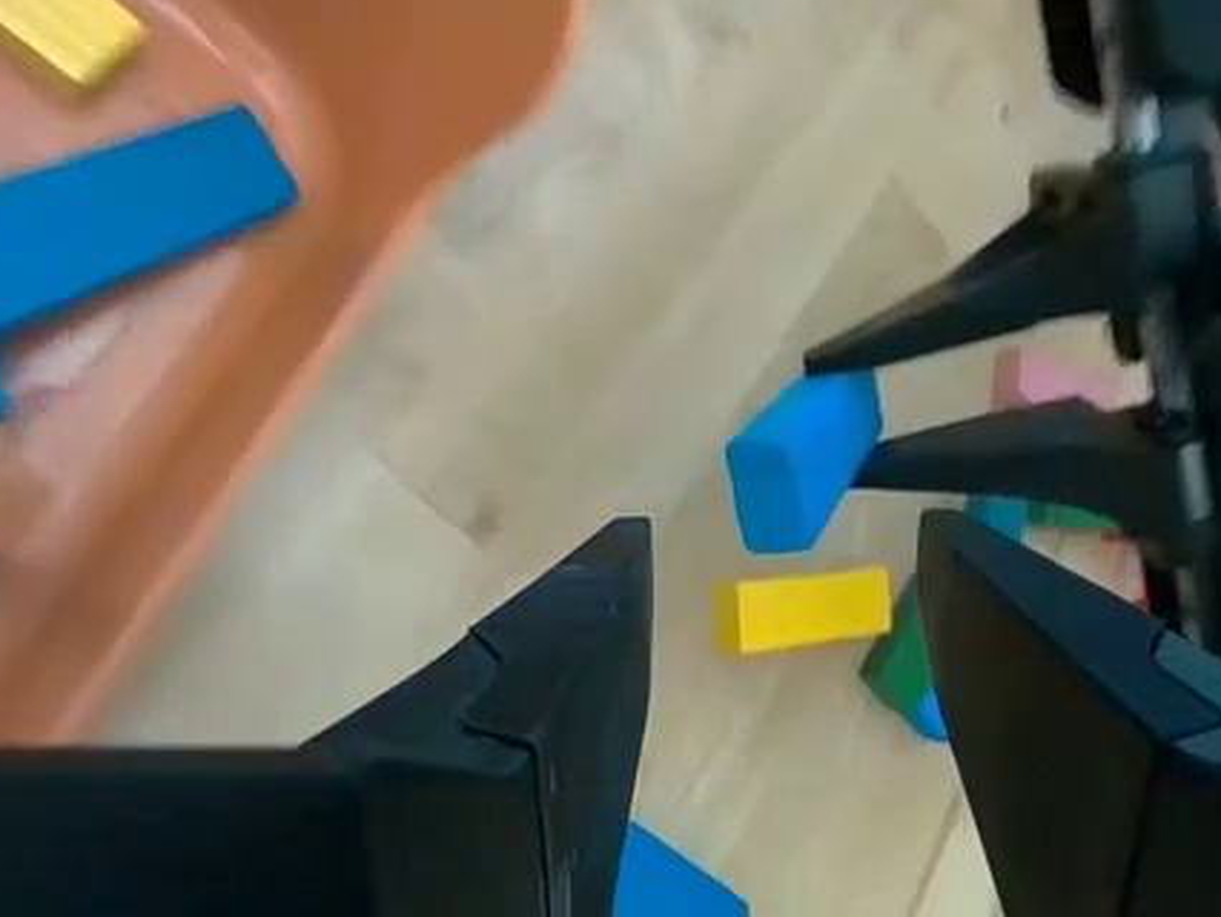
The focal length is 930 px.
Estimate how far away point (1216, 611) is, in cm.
21.1
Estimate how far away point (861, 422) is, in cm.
22.1
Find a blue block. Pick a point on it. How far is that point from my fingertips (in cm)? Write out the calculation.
Where the fingertips would meet: pixel (782, 571), depth ≈ 11.0 cm
Blue block: pixel (41, 239), depth ≈ 20.3 cm
Forward = object depth − fingertip depth = 20.3 − 11.0 = 9.3 cm
Right of the fingertips ≈ -15.5 cm
Down from the fingertips ≈ -5.7 cm
Distance = √(forward² + right² + down²) = √(9.3² + (-15.5)² + (-5.7)²) = 19.0 cm
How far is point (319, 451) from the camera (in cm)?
26.0
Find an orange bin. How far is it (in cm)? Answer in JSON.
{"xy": [359, 10], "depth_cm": 23.1}
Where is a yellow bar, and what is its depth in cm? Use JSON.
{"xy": [832, 606], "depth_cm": 34.6}
